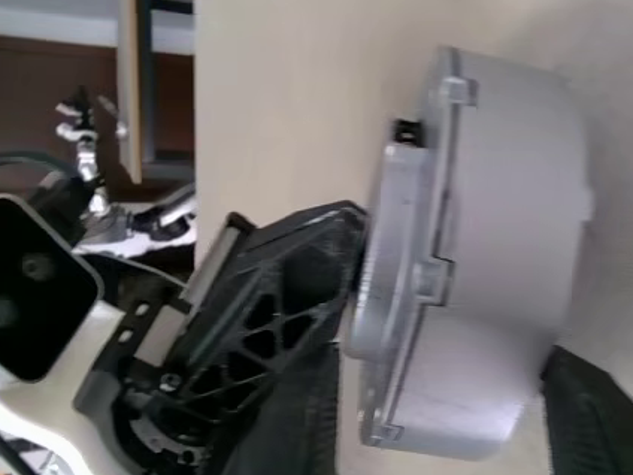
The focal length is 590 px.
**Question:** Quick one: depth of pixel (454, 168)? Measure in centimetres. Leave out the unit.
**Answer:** 8.3

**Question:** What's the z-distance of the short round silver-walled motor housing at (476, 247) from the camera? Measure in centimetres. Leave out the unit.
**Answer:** 8.1

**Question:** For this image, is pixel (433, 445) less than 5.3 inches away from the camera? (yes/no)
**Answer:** yes

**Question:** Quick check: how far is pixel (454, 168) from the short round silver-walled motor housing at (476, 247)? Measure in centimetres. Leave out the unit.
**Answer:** 1.2

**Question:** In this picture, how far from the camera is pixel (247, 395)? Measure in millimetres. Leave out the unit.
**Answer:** 141

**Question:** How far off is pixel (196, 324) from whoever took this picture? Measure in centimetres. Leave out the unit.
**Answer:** 14.4

